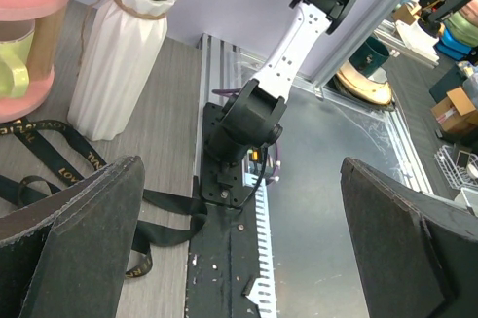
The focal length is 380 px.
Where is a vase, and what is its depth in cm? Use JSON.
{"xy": [128, 31], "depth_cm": 40.7}
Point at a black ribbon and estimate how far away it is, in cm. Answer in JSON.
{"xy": [17, 193], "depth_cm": 42.6}
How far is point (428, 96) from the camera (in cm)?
354.8
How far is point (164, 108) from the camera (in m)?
0.637
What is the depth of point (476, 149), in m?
3.312
